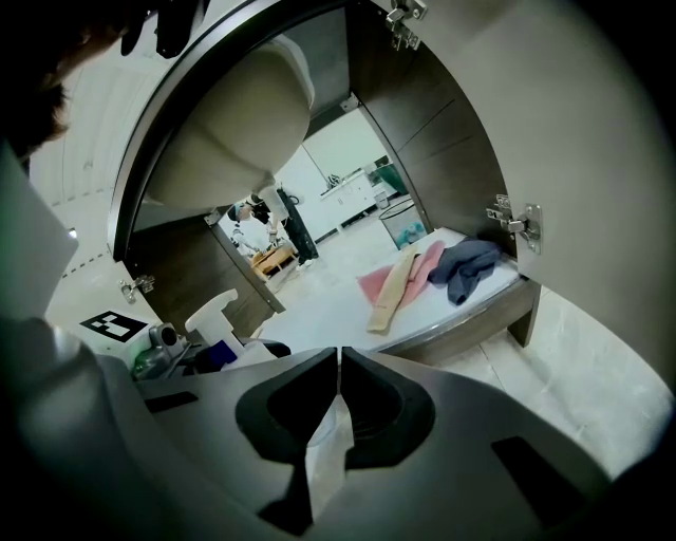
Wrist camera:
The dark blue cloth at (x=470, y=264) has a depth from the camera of 20.4 centimeters.
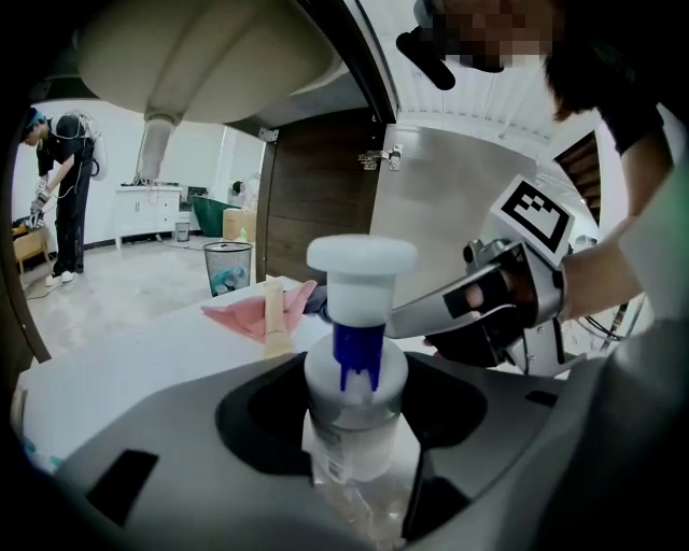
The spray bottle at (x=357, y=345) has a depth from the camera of 5.8 centimeters.
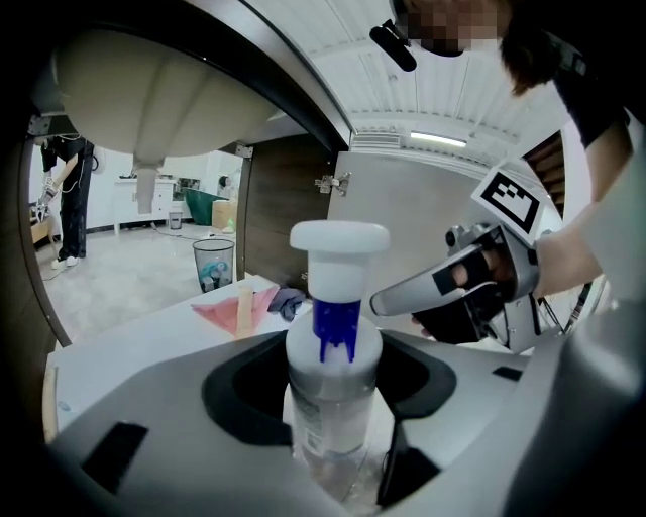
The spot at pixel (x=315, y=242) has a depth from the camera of 6.4 centimeters.
